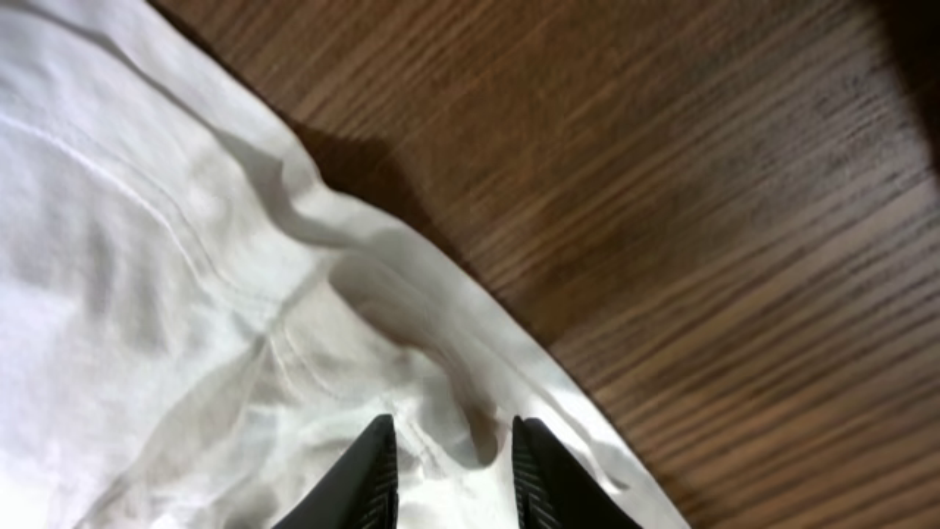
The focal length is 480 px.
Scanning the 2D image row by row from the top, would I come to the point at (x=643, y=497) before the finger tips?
no
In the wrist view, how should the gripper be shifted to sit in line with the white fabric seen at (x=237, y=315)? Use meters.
0.053 m left and 0.014 m up
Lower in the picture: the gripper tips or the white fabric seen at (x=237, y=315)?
the gripper tips
